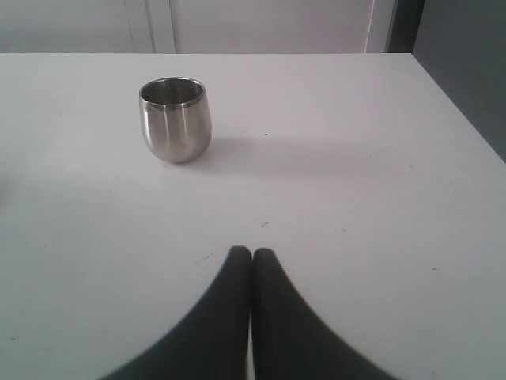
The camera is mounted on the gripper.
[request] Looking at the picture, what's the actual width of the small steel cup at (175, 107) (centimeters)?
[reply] 7.2
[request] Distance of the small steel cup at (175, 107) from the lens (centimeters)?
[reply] 38.7
